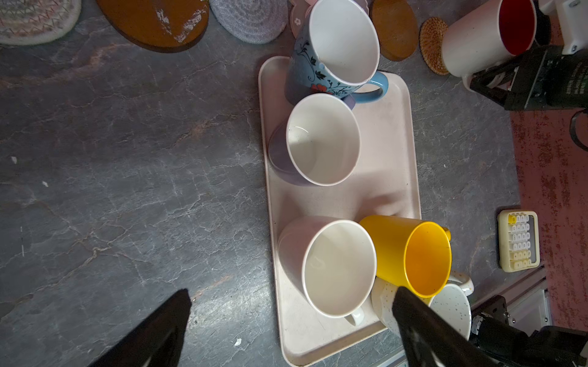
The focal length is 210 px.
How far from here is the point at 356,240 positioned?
0.708 ft

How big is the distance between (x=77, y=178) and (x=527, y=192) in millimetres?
897

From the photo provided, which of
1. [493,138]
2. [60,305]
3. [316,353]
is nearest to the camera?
[60,305]

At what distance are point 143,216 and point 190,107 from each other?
125 mm

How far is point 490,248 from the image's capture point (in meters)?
0.457

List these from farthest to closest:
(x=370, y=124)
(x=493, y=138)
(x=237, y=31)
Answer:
(x=493, y=138), (x=370, y=124), (x=237, y=31)

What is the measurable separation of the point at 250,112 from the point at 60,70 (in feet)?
0.607

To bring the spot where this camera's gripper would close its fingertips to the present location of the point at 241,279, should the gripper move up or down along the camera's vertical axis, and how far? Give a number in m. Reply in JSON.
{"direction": "down", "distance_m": 0.062}

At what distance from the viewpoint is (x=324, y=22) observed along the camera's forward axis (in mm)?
212

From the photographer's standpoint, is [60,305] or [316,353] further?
[316,353]

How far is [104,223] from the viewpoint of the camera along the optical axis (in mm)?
208

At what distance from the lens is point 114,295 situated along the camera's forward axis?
20.8cm

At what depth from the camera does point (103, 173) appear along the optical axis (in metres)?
0.209

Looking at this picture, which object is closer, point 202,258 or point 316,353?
point 202,258

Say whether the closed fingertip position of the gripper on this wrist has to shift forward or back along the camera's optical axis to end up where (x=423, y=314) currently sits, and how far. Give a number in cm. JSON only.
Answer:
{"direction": "back", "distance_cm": 2.0}

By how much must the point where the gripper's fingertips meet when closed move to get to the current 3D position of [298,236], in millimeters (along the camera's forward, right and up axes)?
(112, 6, 0)

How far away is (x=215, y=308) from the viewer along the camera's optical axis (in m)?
0.243

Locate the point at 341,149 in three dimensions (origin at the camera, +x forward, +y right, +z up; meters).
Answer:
(0.243, 0.059, 0.036)

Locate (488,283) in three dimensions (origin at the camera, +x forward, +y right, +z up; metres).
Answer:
(0.449, 0.429, -0.208)

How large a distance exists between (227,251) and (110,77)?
215 millimetres

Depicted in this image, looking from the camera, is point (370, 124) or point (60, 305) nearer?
point (60, 305)

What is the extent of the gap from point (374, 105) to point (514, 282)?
0.537 metres

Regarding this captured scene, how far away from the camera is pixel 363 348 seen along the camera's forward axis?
12.55 inches

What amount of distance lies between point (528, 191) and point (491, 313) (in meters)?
0.330

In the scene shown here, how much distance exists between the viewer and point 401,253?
23.3 centimetres

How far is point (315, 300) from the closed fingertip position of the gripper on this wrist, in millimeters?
113

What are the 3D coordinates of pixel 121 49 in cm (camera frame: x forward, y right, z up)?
(21.9, -18.2, 13.3)
